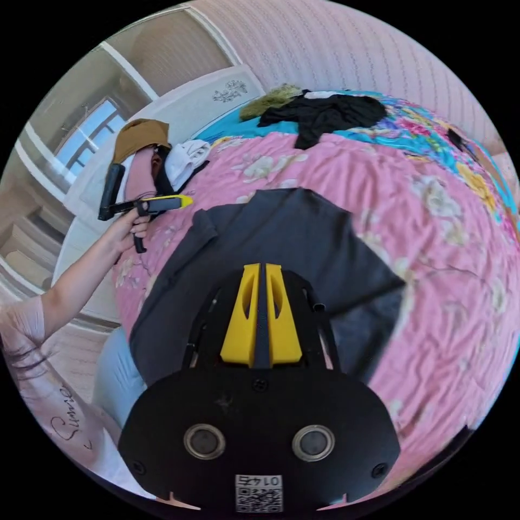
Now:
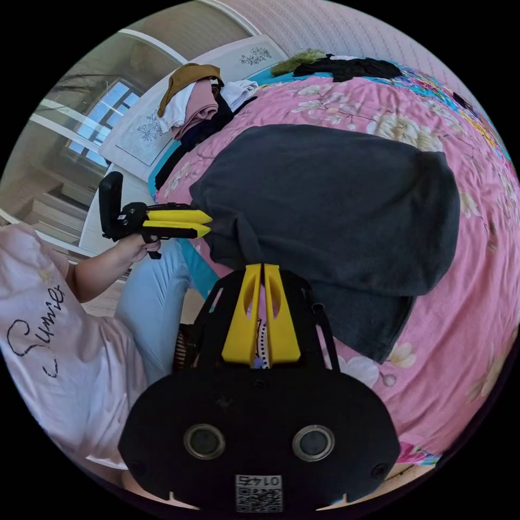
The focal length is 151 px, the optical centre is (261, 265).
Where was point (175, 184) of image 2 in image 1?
[123, 280]
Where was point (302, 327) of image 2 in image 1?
on the gripper
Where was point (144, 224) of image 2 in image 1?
moved
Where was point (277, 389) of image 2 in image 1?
on the gripper
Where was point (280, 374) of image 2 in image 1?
on the gripper
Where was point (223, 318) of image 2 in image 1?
on the gripper
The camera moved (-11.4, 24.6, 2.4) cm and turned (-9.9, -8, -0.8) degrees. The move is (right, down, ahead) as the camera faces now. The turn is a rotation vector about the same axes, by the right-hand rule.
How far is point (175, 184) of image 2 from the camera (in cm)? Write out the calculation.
Same point in image 1: (123, 280)
Lens distortion: too large to triangulate
Depth ≈ 42.6 cm
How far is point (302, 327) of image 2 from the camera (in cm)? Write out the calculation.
Same point in image 1: it moves with the camera, so can't triangulate
Depth ≈ 7.0 cm
